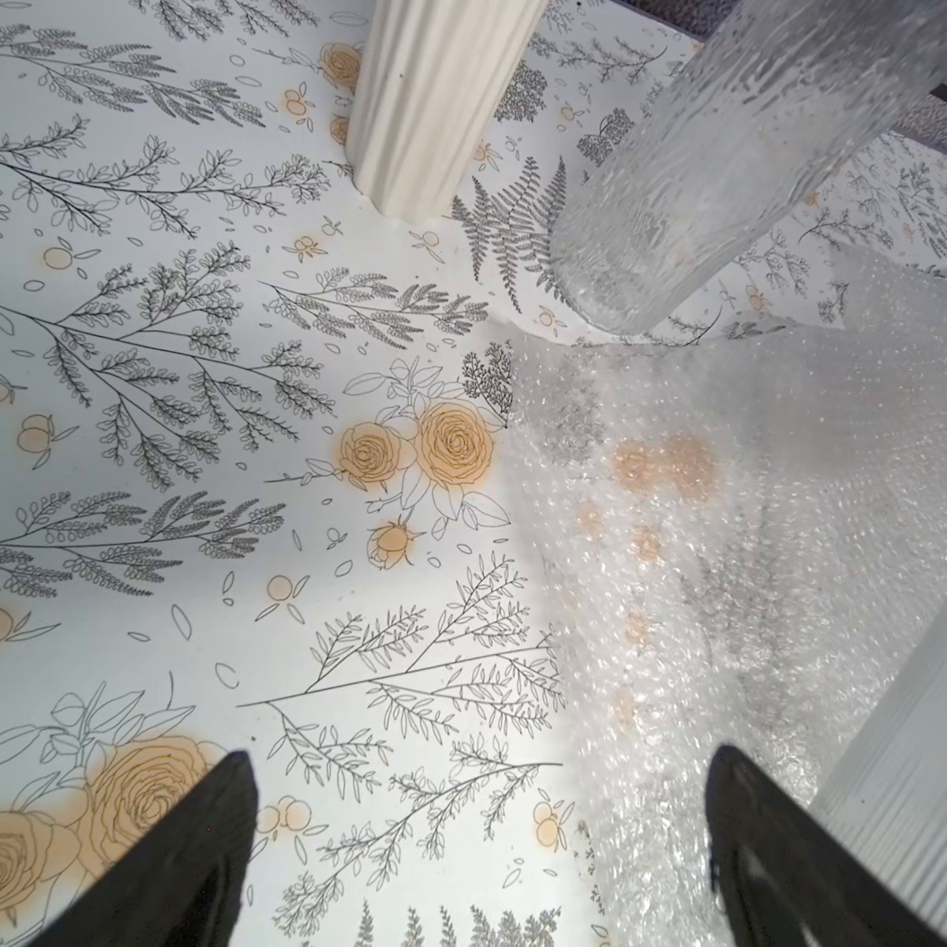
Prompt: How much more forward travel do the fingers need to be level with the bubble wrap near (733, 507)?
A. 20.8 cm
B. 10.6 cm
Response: A

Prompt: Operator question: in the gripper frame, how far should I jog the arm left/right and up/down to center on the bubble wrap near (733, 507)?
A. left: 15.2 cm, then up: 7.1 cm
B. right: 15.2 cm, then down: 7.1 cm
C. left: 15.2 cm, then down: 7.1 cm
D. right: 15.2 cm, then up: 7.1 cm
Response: B

